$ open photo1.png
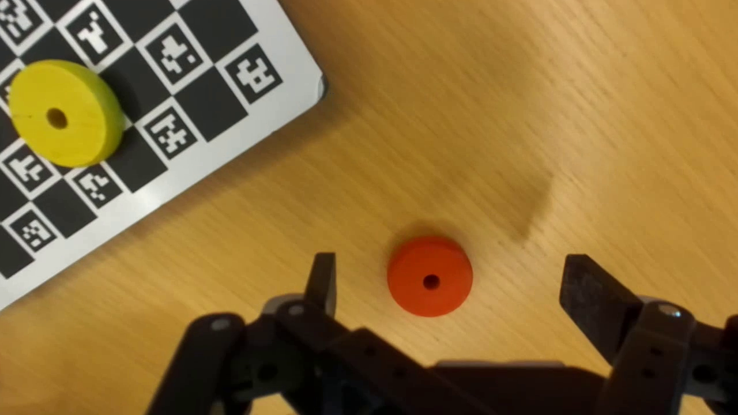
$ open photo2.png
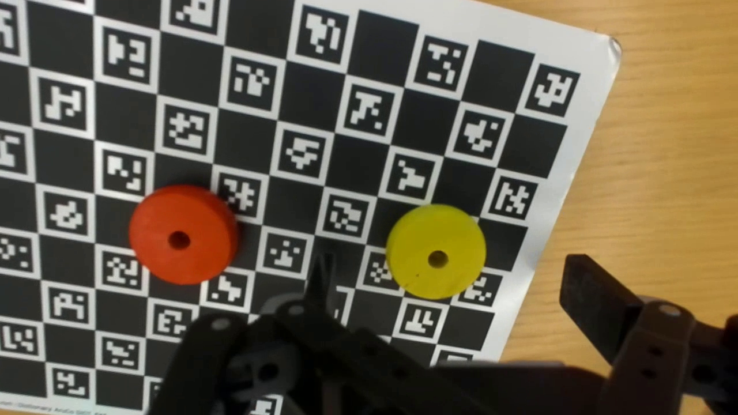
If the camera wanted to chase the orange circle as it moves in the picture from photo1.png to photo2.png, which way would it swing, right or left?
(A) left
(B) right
(A) left
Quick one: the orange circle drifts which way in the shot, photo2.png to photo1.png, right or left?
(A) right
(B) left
(A) right
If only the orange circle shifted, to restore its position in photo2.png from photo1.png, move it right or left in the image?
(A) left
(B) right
(A) left
